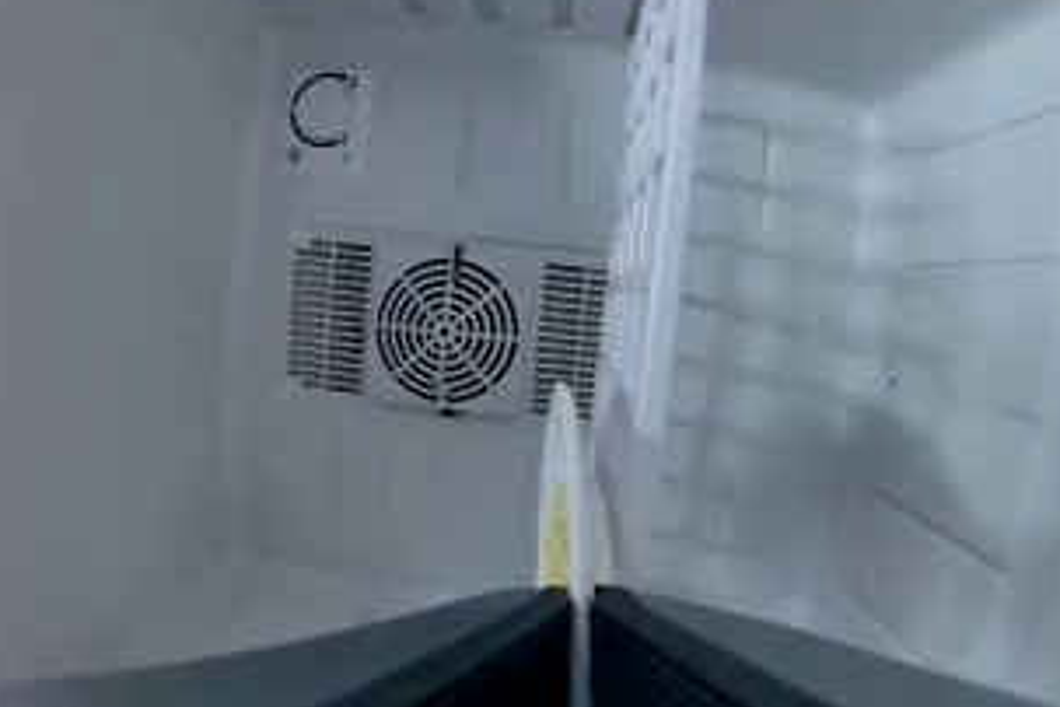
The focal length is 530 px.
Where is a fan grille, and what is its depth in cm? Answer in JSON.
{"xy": [442, 327], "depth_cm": 28.1}
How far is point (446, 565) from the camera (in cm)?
30.7
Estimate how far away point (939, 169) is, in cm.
24.5
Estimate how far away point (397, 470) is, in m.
0.301
